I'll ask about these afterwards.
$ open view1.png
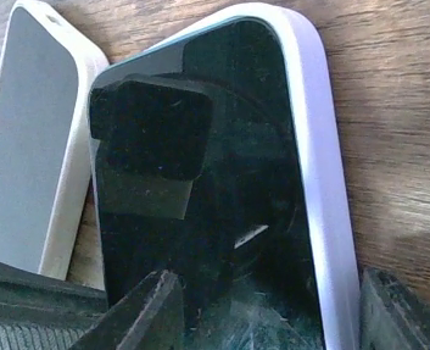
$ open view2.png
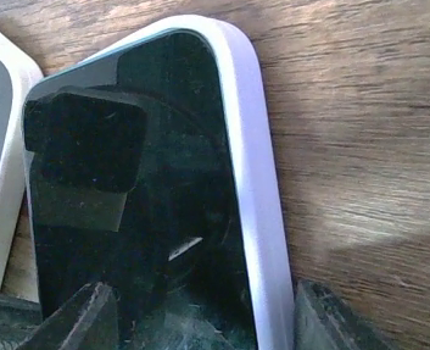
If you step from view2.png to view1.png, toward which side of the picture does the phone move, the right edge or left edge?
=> right edge
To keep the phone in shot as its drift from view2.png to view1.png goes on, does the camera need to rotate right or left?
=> right
